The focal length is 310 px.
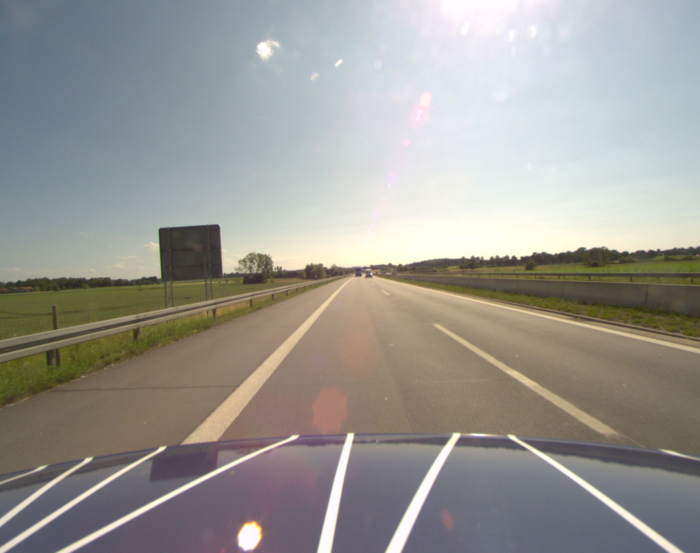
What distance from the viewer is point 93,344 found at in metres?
5.80

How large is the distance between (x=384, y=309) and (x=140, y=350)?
8.97 metres

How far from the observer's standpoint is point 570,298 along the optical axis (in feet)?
39.2

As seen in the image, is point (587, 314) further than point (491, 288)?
No

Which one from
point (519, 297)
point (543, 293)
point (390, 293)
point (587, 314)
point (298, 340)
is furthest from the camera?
point (390, 293)

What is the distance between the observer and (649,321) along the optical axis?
820cm

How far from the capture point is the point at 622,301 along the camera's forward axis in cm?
967

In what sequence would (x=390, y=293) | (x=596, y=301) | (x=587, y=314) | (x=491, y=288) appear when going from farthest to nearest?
(x=390, y=293)
(x=491, y=288)
(x=596, y=301)
(x=587, y=314)

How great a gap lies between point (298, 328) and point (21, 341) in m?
12.1

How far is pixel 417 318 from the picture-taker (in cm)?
1090

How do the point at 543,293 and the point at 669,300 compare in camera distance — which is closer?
the point at 669,300

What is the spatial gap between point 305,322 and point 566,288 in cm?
1022

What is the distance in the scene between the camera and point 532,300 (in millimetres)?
13961

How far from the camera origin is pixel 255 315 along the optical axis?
12.8 metres

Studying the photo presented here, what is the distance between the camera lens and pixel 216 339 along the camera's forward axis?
325 inches

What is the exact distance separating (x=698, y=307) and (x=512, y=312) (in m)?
4.76

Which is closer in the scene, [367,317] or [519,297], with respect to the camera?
[367,317]

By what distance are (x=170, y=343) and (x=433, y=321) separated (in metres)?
7.56

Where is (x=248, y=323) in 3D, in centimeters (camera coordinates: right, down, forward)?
(-349, 163, 1079)

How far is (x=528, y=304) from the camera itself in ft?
43.2

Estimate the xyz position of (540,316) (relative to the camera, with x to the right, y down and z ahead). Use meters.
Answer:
(6.31, 1.34, 10.37)

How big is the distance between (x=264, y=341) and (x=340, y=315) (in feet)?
15.1

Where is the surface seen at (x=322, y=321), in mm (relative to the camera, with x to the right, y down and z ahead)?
(-967, 1547, 10870)
